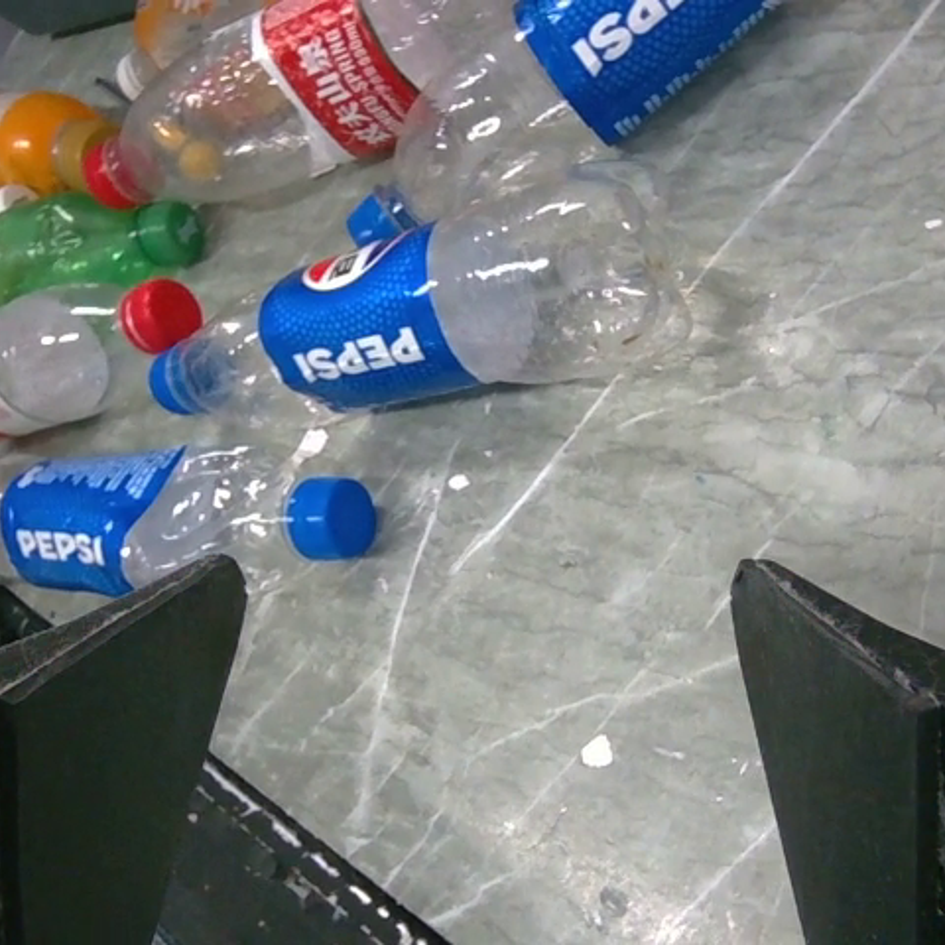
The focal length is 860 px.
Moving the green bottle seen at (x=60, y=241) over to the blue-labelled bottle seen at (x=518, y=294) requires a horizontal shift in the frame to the right.
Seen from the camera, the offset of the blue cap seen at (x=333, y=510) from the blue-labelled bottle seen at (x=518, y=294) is 2.6 in to the left, 2.7 in down and 1.6 in forward.
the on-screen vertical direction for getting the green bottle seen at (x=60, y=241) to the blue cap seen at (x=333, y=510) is down
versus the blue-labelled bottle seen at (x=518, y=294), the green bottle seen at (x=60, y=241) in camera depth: farther
